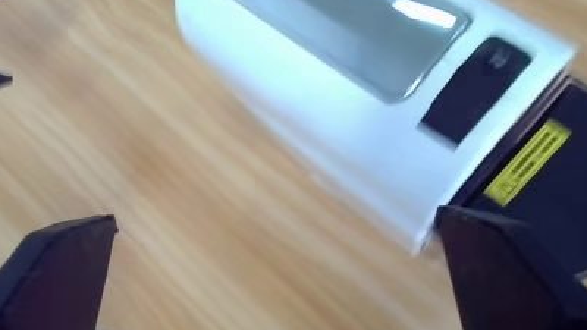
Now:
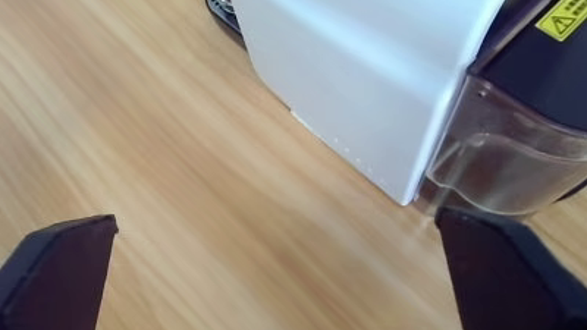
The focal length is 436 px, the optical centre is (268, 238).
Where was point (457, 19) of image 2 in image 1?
[418, 204]
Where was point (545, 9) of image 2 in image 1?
[493, 173]
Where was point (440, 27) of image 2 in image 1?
[408, 202]
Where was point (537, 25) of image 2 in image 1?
[487, 190]
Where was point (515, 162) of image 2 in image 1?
hidden
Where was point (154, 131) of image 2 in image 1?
[196, 198]
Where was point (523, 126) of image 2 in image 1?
hidden
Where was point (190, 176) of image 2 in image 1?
[230, 238]
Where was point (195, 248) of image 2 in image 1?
[242, 300]
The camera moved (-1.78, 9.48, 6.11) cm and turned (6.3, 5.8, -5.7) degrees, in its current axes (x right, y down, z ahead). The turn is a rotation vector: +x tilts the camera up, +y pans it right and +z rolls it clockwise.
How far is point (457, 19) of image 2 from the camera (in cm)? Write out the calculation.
In image 1: (418, 204)
Lens distortion: small
With the camera's turn undone = (418, 204) rotated by (-6.3, -5.8, 5.7) degrees = (370, 265)
Parallax in y = 265 - 19 = 246 px
Pixels from centre = 265 - 238 = 27 px
Depth = (focal length * move down - pixels from centre * move ahead) / parallax = (436 * 9.48 - 27 * 6.11) / 246 = (4133.28 - 164.97) / 246 = 3968.31 / 246 = 16.1 cm
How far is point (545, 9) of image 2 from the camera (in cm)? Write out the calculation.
In image 1: (493, 173)
Lens distortion: small
With the camera's turn undone = (493, 173) rotated by (-6.3, -5.8, 5.7) degrees = (441, 242)
Parallax in y = 242 - 9 = 233 px
Pixels from centre = 242 - 238 = 4 px
Depth = (focal length * move down - pixels from centre * move ahead) / parallax = (436 * 9.48 - 4 * 6.11) / 233 = (4133.28 - 24.44) / 233 = 4108.84 / 233 = 17.6 cm
